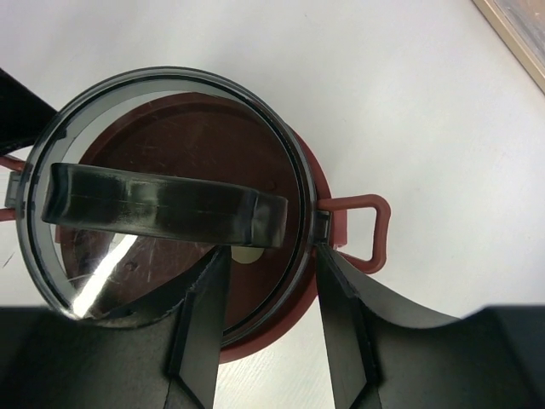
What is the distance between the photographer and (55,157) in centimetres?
16.2

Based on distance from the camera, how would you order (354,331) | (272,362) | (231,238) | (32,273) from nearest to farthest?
(354,331), (231,238), (32,273), (272,362)

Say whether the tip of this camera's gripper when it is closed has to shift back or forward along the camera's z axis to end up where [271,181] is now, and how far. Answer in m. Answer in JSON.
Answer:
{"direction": "forward", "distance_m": 0.023}

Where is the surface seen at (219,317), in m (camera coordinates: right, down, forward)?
(-0.020, 0.039, 0.120)

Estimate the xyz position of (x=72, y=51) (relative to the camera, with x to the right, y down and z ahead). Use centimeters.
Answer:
(-21.5, -16.6, 34.9)

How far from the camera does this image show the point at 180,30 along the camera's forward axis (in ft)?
1.16

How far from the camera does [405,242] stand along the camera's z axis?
347 millimetres

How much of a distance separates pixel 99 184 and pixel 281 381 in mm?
298

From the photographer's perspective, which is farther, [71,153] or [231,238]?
[71,153]

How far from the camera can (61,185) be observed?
0.11m

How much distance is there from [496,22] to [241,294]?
0.40 meters

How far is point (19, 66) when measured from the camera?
13.67 inches

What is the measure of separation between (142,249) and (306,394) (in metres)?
0.26

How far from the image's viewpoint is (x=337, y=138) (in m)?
0.35

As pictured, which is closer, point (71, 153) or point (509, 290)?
point (71, 153)

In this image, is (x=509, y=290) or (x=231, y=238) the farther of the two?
(x=509, y=290)

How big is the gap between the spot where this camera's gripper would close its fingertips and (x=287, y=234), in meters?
0.02

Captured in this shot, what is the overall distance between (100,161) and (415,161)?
0.986 feet

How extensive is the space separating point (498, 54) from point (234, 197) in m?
0.39

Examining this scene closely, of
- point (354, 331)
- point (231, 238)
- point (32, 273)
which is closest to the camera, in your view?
point (354, 331)

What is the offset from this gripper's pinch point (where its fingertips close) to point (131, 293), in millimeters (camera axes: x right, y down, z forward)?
(-69, 22, 13)

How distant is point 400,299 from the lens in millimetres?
85

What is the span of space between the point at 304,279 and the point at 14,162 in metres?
0.15

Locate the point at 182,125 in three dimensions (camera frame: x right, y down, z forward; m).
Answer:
(-0.048, -0.043, 0.173)

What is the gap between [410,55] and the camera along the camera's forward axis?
0.36 m

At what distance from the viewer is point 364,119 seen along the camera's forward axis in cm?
35.3

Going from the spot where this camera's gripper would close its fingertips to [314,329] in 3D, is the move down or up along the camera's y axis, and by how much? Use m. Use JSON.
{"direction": "down", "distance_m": 0.104}
